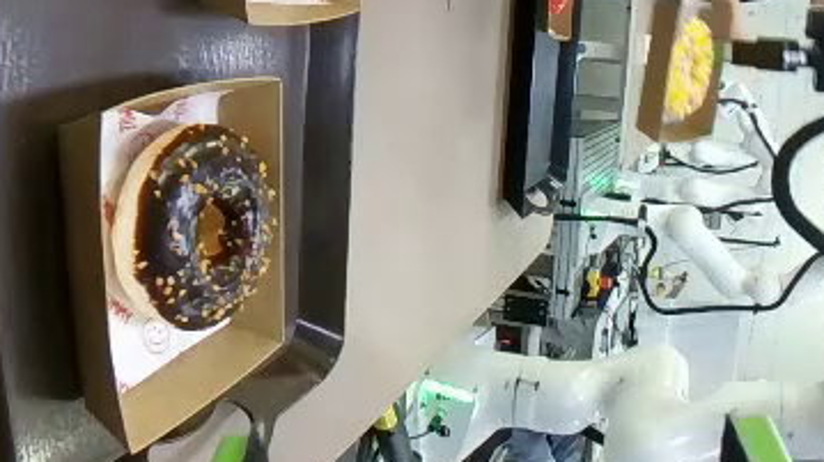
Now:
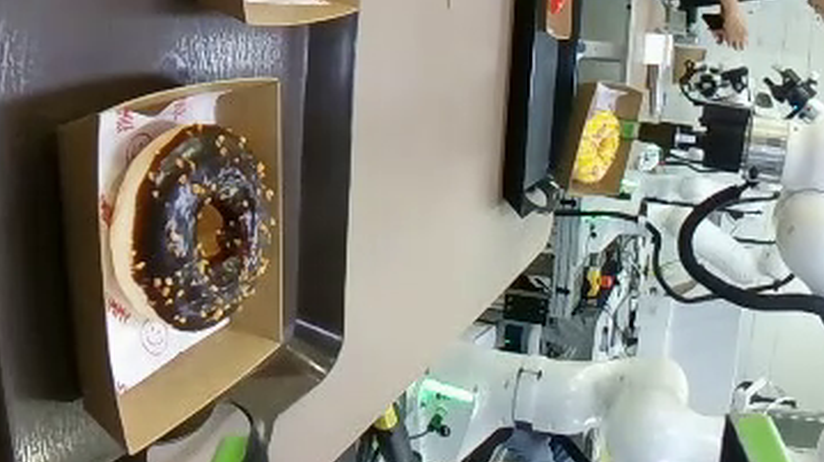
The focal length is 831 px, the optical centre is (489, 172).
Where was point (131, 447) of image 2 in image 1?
[133, 446]
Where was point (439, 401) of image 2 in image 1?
[439, 401]
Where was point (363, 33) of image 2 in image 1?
[364, 34]
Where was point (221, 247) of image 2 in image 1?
[223, 246]
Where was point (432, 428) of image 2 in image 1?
[432, 429]
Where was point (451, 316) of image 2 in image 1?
[451, 315]
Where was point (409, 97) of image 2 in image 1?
[410, 98]
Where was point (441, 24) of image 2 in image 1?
[442, 24]
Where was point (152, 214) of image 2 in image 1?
[154, 214]
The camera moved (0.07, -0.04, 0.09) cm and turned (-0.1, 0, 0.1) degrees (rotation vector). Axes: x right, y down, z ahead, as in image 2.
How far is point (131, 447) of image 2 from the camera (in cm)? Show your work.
In image 1: (133, 446)
Lens distortion: too large to triangulate
Estimated depth ≈ 31.0 cm
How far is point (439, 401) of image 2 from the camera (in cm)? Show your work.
In image 1: (439, 401)
Lens distortion: small
Without the rotation = (439, 401) rotated by (0.1, 0, -0.1) degrees = (439, 400)
Parallax in y = 400 - 401 = -1 px, too small to triangulate
Estimated depth ≈ 118.3 cm
